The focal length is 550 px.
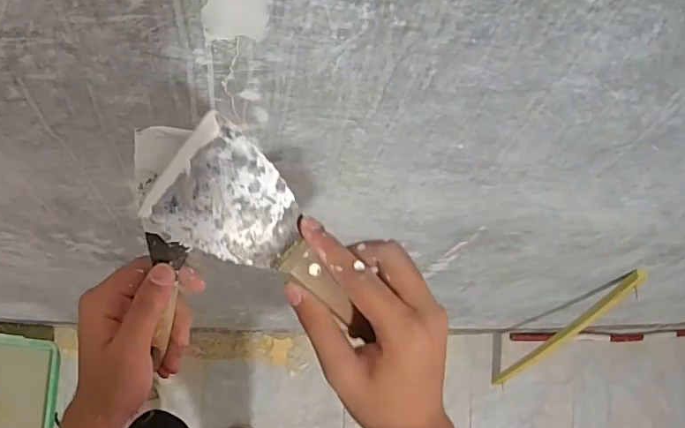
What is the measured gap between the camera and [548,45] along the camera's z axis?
378 millimetres

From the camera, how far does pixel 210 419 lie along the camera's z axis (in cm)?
139.4

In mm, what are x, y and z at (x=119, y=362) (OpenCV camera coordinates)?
(-143, 98, 325)

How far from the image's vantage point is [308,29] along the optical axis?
35.3cm

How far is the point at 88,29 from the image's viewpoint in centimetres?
32.1

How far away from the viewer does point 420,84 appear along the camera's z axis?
1.382ft

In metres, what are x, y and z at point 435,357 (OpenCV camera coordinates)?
(0.063, 0.088, 0.337)

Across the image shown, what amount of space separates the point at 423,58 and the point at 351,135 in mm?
121

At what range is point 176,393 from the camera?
137.1 cm

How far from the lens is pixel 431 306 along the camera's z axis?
33.7 centimetres

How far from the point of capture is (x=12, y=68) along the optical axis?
34.0cm

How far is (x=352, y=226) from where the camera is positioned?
0.681 m

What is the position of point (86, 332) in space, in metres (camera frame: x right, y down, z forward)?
(-0.172, 0.081, 0.334)
